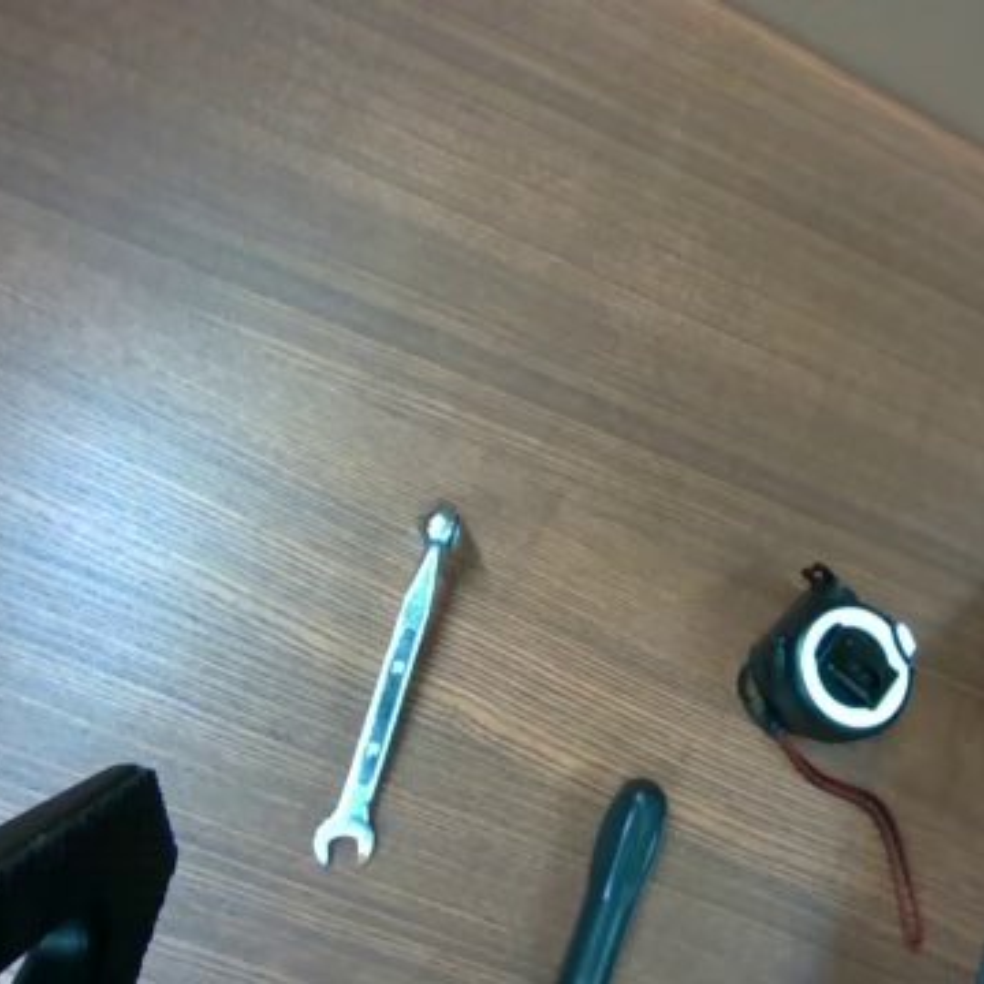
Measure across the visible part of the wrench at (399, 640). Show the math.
True size ≈ 12.1 cm
Opposite edges: (346, 837), (436, 507)
Apparent size = √((436 − 346)² + (837 − 507)²) = 342 px
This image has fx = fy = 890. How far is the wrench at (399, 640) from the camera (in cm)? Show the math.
Depth = focal length × true size ÷ apparent size = 890 × 12.1 ÷ 342 = 31.5 cm
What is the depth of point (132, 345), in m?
0.336
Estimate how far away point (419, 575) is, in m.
0.333
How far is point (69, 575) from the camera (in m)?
0.308
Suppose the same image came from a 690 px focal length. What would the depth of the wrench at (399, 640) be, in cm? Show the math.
Depth = focal length × true size ÷ apparent size = 690 × 12.1 ÷ 342 = 24.4 cm
